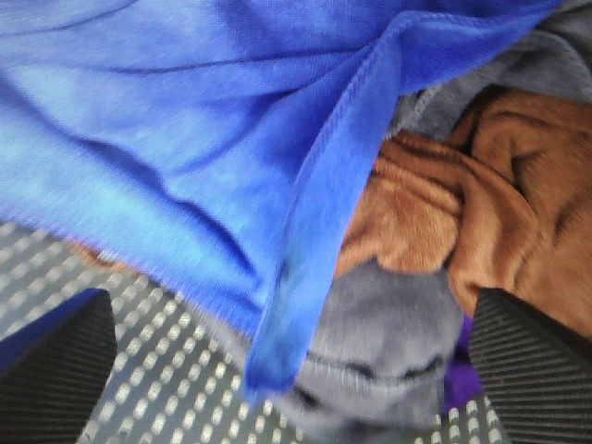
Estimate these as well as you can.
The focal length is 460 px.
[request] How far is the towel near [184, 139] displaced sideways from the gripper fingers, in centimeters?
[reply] That's 4.2 centimeters to the left.
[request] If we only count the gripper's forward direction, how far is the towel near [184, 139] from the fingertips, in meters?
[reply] Approx. 0.077 meters.
